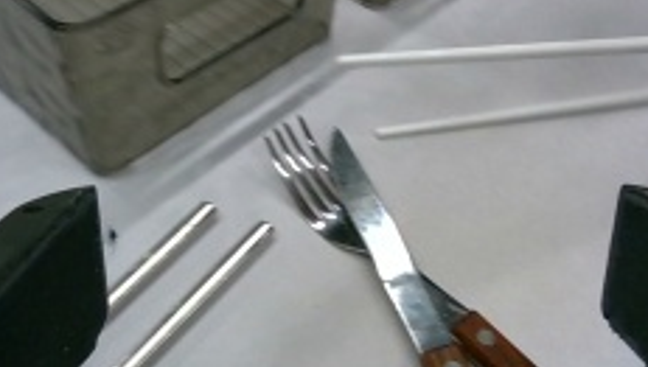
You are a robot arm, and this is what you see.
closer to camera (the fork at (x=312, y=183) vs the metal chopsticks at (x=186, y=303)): the metal chopsticks
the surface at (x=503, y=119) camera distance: 29.7 centimeters
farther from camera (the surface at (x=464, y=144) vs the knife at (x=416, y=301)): the surface at (x=464, y=144)
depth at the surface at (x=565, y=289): 23.8 centimeters
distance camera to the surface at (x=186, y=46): 30.6 centimeters
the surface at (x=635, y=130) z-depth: 30.3 centimeters
